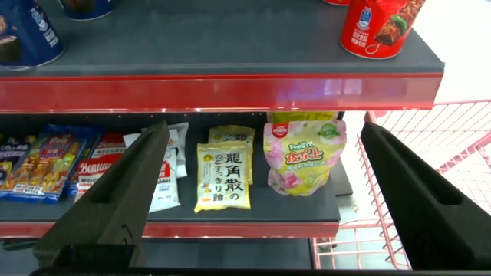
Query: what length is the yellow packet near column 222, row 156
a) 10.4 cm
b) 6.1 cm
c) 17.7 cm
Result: c
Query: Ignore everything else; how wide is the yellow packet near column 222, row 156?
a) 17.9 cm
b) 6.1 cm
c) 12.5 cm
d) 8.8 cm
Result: c
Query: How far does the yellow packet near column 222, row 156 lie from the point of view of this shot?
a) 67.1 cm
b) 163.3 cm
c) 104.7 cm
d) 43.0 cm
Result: a
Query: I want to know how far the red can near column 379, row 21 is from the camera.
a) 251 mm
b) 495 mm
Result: a
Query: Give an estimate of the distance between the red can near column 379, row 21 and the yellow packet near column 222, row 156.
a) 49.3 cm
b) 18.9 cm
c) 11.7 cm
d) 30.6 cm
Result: a
